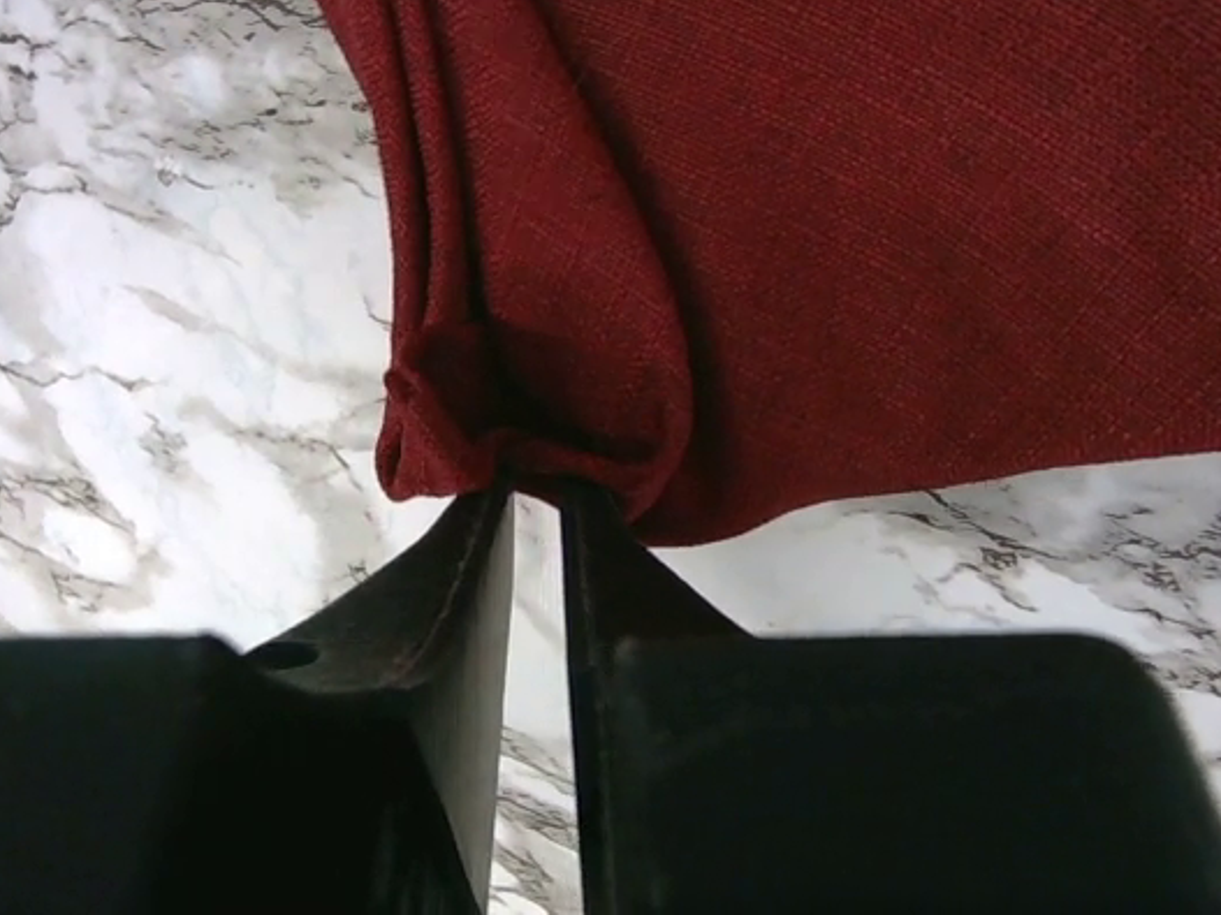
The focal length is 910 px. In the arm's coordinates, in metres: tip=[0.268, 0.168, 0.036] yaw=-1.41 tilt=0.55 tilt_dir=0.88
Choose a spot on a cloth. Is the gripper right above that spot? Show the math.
Cloth: pixel (849, 149)
Where the gripper would land: (537, 484)
Gap right in the picture ≈ 0.041 m
Gap up in the picture ≈ 0.054 m
Picture right, in the arm's axes = (cos(yaw), sin(yaw)) = (cos(-1.41), sin(-1.41)) = (0.160, -0.987)
Picture up, in the arm's axes = (-sin(yaw), cos(yaw)) = (0.987, 0.160)
Move = gap right × picture right + gap up × picture up = 0.041 × (0.160, -0.987) + 0.054 × (0.987, 0.160) = (0.060, -0.032) m
Target = tip + move = (0.268, 0.168) + (0.060, -0.032) = (0.328, 0.136) m
Length of the move = √(0.060² + (-0.032)²) = 0.068 m
Lined up (within 0.02 m)? 0.068 ≥ 0.02, so no
